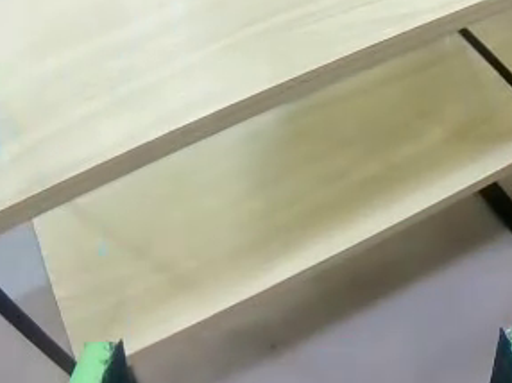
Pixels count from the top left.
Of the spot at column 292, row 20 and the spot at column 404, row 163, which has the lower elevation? The spot at column 404, row 163.
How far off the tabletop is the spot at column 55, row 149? Approximately 34.5 centimetres.
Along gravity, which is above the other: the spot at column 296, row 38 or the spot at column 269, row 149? The spot at column 296, row 38.
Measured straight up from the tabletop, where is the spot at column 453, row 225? Approximately 0.0 centimetres.
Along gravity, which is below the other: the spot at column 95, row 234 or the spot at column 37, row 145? The spot at column 95, row 234.
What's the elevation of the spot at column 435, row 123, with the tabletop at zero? Approximately 16.0 centimetres.
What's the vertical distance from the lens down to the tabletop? Approximately 55.9 centimetres.
